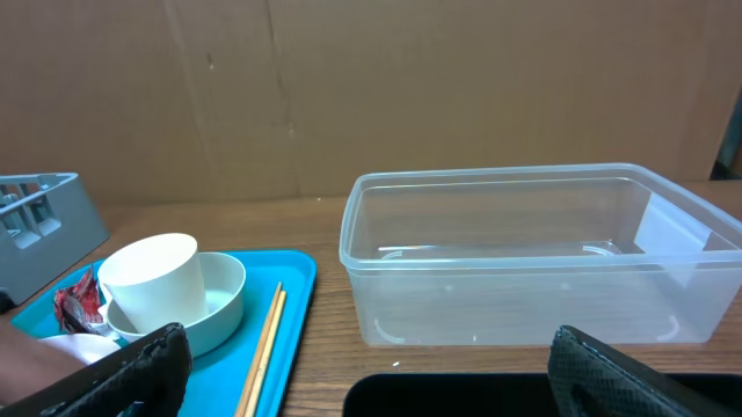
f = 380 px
To put the white cup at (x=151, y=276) at the image centre by sliding the object itself, should it move left or right?
Right
If you stood in front of the camera facing into its lens, which hand would be on the side of the white cup: right or left?
Right
